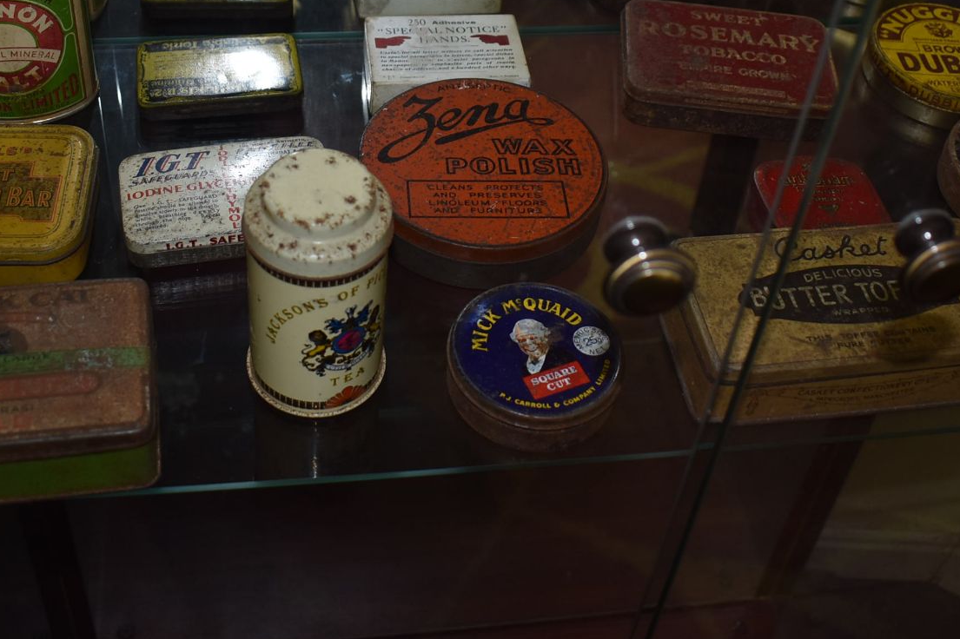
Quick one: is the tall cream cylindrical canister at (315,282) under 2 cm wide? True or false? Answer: false
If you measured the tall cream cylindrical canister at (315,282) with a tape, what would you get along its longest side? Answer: Best guess, 11.4 cm.
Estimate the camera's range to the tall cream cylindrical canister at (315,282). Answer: The depth is 72.1 cm.
